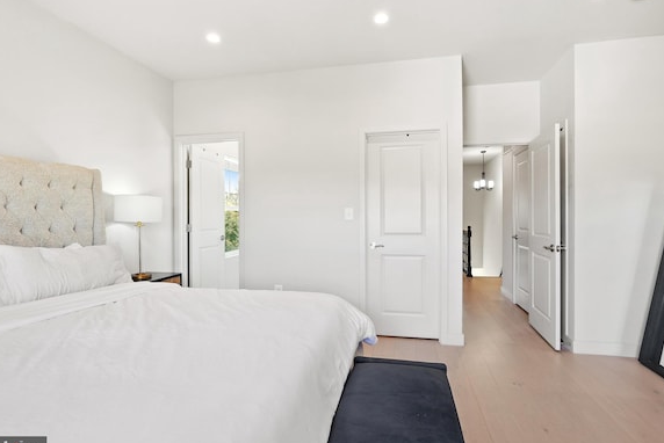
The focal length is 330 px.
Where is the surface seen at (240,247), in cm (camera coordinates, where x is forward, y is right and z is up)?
(356, -97, -27)

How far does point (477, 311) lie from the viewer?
4209 mm

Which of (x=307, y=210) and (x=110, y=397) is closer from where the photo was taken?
(x=110, y=397)

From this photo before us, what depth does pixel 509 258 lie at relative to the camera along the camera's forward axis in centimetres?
479

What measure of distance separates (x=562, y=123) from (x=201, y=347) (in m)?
3.55

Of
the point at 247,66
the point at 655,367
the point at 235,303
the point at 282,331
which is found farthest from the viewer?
the point at 247,66

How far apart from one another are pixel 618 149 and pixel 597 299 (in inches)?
52.1

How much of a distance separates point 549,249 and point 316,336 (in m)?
2.72

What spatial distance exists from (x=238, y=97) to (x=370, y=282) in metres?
2.40

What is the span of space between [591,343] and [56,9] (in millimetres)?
5035

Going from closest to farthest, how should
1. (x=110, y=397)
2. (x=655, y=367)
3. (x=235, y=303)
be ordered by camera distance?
(x=110, y=397) → (x=235, y=303) → (x=655, y=367)

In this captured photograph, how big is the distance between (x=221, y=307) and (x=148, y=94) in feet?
9.05

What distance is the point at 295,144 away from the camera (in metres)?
3.43

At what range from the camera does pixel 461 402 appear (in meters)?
2.15

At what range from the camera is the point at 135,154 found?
3212mm

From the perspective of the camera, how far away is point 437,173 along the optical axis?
126 inches

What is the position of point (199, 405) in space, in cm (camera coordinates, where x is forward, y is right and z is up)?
(78, -31, -42)

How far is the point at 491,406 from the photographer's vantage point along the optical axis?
6.90 feet

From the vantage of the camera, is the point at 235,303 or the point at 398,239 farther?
the point at 398,239

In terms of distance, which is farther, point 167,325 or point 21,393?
point 167,325

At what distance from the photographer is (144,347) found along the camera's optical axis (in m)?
1.13

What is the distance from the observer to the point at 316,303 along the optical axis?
1.75 m

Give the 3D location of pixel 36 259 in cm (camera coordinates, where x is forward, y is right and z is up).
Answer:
(188, -164, -21)
